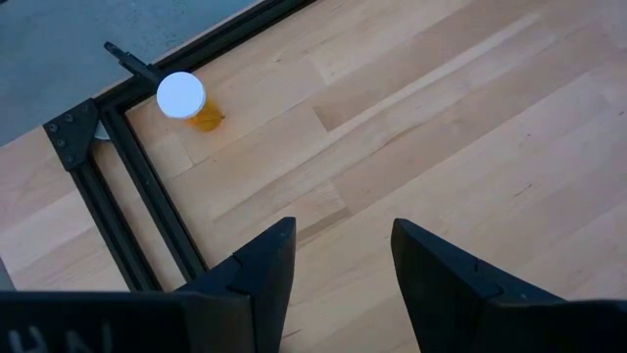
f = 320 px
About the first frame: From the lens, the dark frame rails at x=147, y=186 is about 33.6 centimeters away.
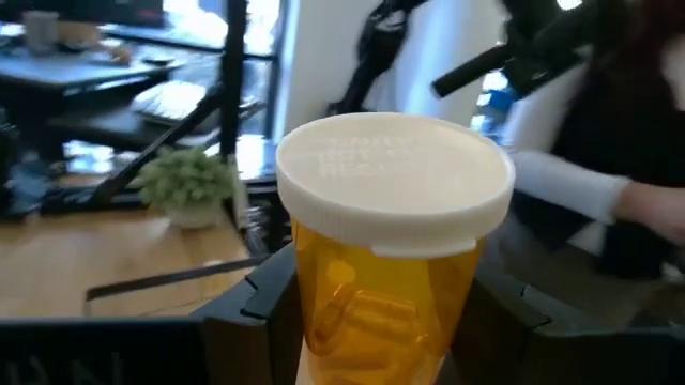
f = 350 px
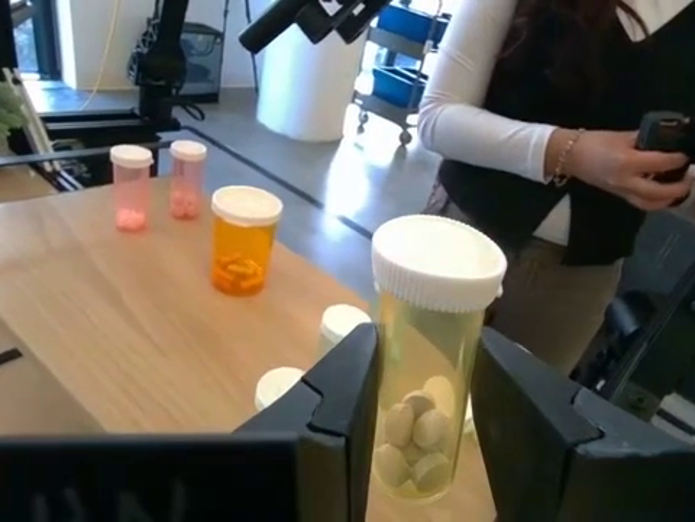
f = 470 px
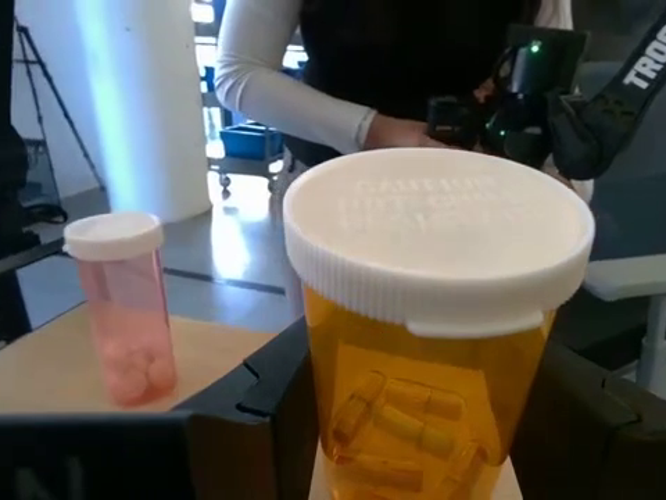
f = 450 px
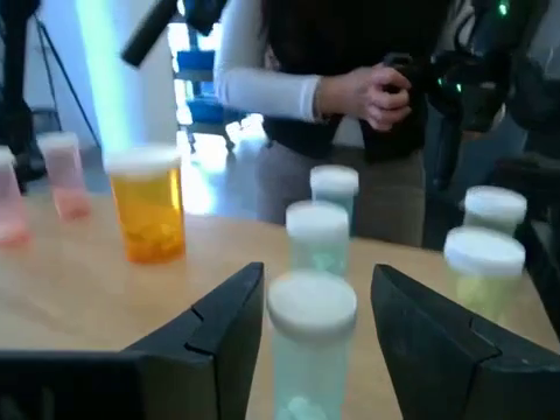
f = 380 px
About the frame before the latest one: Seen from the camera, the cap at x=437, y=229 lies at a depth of 6.7 centimeters.
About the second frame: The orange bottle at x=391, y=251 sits 6.5 centimeters from the camera.
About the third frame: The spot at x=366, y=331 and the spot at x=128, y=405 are 20.6 centimeters apart.
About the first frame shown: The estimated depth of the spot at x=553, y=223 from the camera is 35.1 centimeters.
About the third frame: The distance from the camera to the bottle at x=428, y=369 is 9.4 centimeters.
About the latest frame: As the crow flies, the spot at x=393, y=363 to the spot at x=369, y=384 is 9.5 centimeters.
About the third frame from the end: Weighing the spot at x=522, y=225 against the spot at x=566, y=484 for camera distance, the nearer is the spot at x=566, y=484.
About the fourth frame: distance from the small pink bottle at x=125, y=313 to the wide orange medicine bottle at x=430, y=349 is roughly 11.9 centimeters
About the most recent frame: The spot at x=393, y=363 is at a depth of 8.4 centimeters.
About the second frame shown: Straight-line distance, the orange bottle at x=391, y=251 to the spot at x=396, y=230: 0.5 centimeters.
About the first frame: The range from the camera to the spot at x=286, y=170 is 35.8 centimeters.
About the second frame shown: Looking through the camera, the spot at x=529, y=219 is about 60.1 centimeters away.
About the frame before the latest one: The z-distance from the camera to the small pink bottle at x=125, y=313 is 15.2 centimeters.
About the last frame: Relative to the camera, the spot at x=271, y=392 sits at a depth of 16.3 centimeters.
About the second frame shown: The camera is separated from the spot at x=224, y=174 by 61.2 centimeters.
